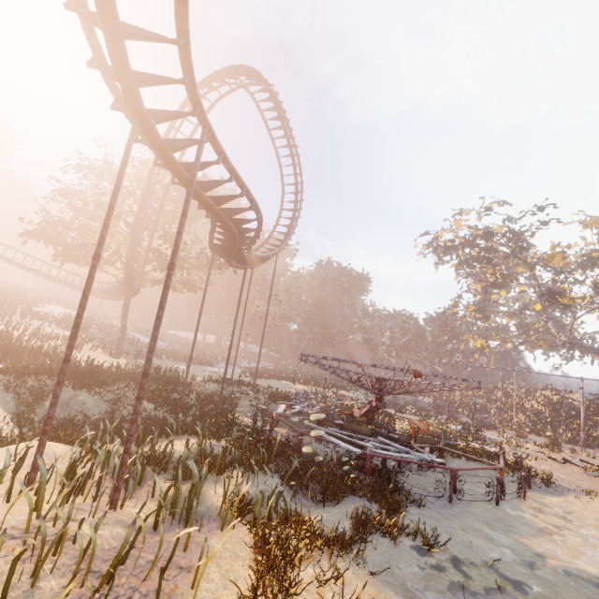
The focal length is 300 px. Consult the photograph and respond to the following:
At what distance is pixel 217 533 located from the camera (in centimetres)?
664

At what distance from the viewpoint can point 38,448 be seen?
268 inches

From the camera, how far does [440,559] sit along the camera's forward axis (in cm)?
693

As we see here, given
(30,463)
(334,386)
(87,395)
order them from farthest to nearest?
(334,386), (87,395), (30,463)

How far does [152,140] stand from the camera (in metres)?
7.58

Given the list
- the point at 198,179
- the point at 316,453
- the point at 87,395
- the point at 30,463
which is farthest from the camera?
the point at 198,179

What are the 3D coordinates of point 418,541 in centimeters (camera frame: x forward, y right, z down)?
(752, 300, 607)

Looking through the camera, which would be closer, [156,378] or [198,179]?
[156,378]

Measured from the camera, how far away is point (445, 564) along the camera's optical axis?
676 cm

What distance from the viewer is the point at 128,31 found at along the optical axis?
5.81m

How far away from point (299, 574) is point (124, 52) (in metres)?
10.8

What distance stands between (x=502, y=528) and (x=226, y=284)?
64.7 m

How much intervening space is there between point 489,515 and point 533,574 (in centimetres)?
303

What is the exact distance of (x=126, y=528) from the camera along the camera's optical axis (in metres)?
5.87

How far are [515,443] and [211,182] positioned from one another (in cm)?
2833

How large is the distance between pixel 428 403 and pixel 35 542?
139 ft

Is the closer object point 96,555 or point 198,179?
point 96,555

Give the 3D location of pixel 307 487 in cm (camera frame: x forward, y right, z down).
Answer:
(978, 26, 613)

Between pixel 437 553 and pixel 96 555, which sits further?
pixel 437 553

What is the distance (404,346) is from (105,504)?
3005 inches

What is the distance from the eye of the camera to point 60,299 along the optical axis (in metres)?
49.6

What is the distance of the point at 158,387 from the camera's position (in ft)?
56.6

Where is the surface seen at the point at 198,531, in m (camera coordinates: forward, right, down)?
(6.52, -2.19, 5.05)
